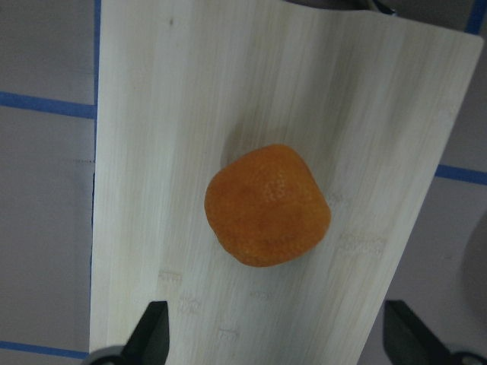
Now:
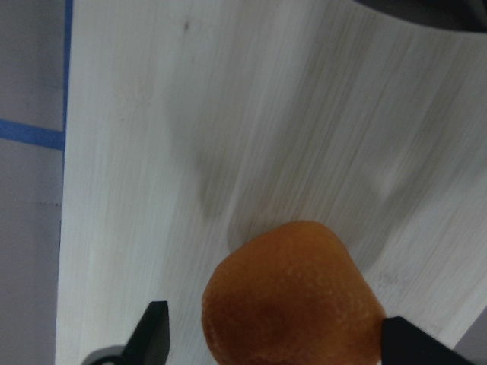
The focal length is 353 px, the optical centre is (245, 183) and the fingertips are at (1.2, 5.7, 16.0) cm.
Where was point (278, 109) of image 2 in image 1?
[236, 71]
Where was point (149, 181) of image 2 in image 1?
[155, 131]
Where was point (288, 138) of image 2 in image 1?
[246, 91]
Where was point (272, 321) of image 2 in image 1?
[248, 196]
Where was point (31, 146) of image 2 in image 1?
[72, 118]
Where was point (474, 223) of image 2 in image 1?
[389, 146]
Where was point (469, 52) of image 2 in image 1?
[353, 22]
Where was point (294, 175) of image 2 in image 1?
[254, 118]
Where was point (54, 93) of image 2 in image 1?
[87, 77]
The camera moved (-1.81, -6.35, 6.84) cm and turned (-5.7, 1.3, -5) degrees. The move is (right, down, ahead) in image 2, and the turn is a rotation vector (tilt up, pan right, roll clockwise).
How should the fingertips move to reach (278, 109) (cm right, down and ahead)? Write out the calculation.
Same point in image 1: (236, 71)
Lens distortion: small
Without the rotation = (236, 71) rotated by (5.7, -1.3, 5) degrees = (239, 30)
Parallax in y = 30 - 109 = -79 px
Pixels from centre = 30 - 183 = -153 px
Depth = (focal length * move down - pixels from centre * move ahead) / parallax = (353 * (-6.35) - (-153) * 6.84) / (-79) = (-2241.55 - (-1046.52)) / (-79) = -1195.03 / (-79) = 15.1 cm
Right of the camera = (x - centre x) * depth / focal length = (278 - 245) * 15.1 / 353 = 1.4 cm
Down from the camera = (y - centre y) * depth / focal length = (109 - 183) * 15.1 / 353 = -3.2 cm
Offset = (right, down, depth) - fingertips = (1.4, -3.2, 15.1) - (1.2, 5.7, 16.0) = (0.2, -8.9, -0.9) cm
Between the fingers? no
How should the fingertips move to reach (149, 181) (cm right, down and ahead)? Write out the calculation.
Same point in image 1: (155, 131)
Lens distortion: small
Without the rotation = (155, 131) rotated by (5.7, -1.3, 5) degrees = (151, 86)
Parallax in y = 86 - 181 = -95 px
Pixels from centre = 86 - 183 = -97 px
Depth = (focal length * move down - pixels from centre * move ahead) / parallax = (353 * (-6.35) - (-97) * 6.84) / (-95) = (-2241.55 - (-663.48)) / (-95) = -1578.07 / (-95) = 16.6 cm
Right of the camera = (x - centre x) * depth / focal length = (149 - 245) * 16.6 / 353 = -4.5 cm
Down from the camera = (y - centre y) * depth / focal length = (181 - 183) * 16.6 / 353 = -0.1 cm
Offset = (right, down, depth) - fingertips = (-4.5, -0.1, 16.6) - (1.2, 5.7, 16.0) = (-5.7, -5.8, 0.6) cm
Between the fingers? no
